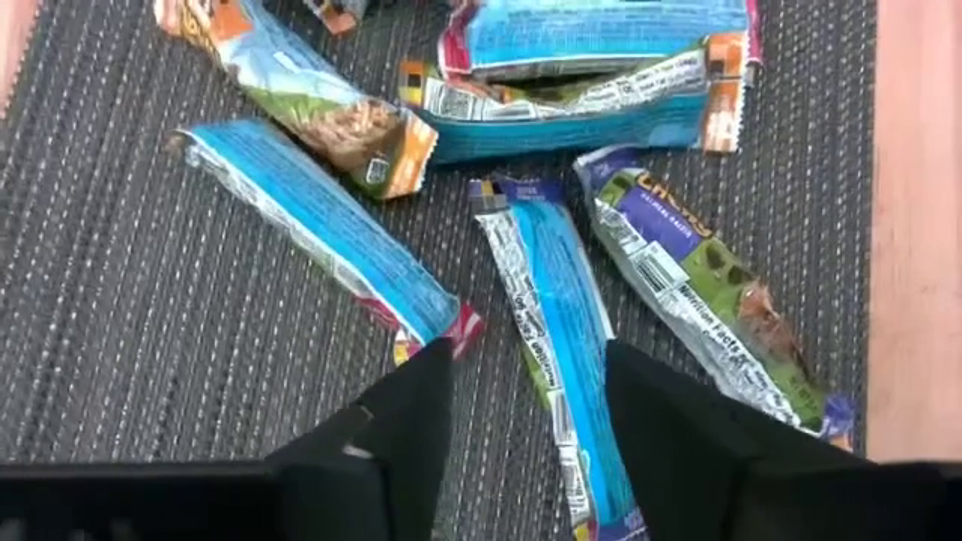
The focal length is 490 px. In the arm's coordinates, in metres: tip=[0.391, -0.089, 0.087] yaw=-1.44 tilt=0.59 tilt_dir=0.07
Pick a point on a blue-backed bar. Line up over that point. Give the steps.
Blue-backed bar: at (555, 322)
Spot straight below the gripper: (504, 373)
Error right in the picture: about 0.016 m
Error up in the picture: about 0.016 m
Picture right, in the arm's axes = (cos(yaw), sin(yaw)) = (cos(-1.44), sin(-1.44)) = (0.130, -0.991)
Picture up, in the arm's axes = (-sin(yaw), cos(yaw)) = (0.991, 0.130)
Move = error right * picture right + error up * picture up = 0.016 * (0.130, -0.991) + 0.016 * (0.991, 0.130) = (0.018, -0.014) m
Goal = tip + move = (0.391, -0.089) + (0.018, -0.014) = (0.409, -0.103) m
Length of the move = sqrt(0.018^2 + (-0.014)^2) = 0.023 m
Lined up before the move (within 0.02 m)? 0.023 >= 0.02, so no
